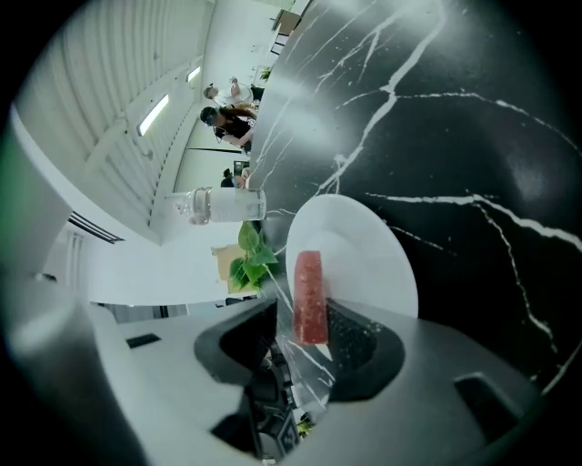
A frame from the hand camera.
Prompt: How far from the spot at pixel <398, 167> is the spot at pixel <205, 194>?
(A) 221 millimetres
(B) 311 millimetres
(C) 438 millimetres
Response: B

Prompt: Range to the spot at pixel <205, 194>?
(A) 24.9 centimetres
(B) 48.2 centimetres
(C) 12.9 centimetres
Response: A

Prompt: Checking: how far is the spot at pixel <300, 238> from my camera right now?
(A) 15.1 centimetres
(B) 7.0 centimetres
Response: A

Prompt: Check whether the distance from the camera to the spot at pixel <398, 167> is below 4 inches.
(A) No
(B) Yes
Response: B

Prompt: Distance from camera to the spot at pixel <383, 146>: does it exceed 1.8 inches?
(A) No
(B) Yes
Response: B

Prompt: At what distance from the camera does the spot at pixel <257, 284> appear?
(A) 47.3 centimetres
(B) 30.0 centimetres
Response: A

